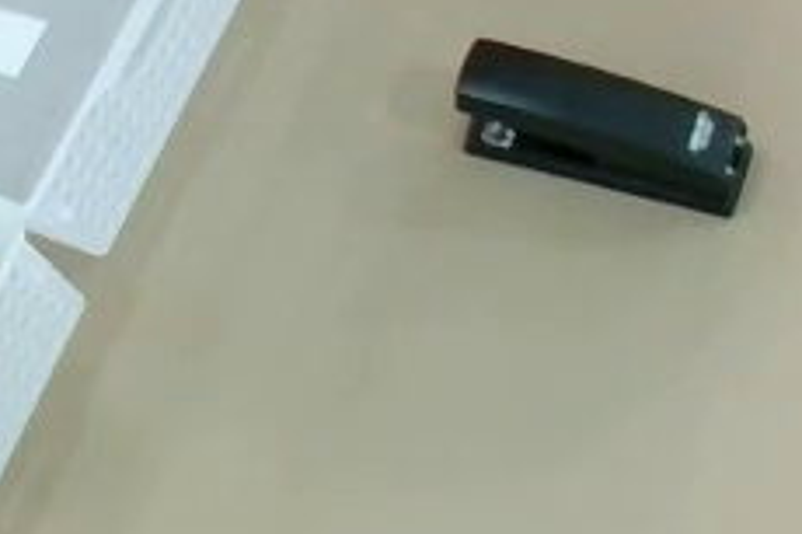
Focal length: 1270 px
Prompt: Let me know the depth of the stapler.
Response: ~468mm

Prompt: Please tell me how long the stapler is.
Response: ~118mm

